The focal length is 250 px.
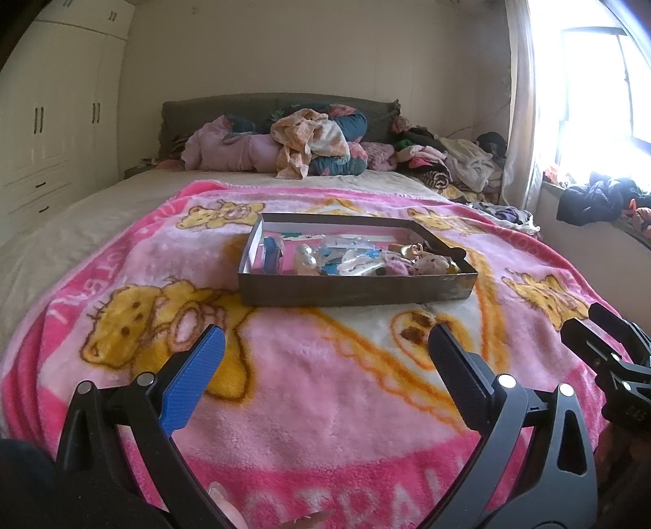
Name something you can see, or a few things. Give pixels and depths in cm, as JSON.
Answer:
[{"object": "pink bear-print blanket", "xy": [309, 391], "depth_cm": 17.6}, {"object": "shallow dark box", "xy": [354, 291], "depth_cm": 26.8}]

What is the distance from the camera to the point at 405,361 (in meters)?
0.206

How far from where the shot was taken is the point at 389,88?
75.91 inches

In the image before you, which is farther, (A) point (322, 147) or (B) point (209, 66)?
(B) point (209, 66)

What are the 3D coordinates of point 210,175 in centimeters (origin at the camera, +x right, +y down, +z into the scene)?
(-59.7, -43.6, 116.7)

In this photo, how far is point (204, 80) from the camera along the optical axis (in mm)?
1730

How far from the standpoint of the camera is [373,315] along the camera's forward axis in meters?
0.264

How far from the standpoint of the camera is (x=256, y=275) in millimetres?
246

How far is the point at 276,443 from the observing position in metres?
0.134

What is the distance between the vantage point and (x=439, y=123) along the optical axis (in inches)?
81.70

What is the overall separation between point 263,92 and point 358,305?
227.0 cm

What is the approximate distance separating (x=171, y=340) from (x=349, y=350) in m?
0.165

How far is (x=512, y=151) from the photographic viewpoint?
139.2cm

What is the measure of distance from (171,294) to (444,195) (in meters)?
1.764

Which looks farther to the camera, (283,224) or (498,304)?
(283,224)

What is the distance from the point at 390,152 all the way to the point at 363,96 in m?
0.760

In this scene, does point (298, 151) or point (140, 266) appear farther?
point (298, 151)

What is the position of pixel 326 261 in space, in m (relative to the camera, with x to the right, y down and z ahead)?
(0.002, 0.003, 0.312)
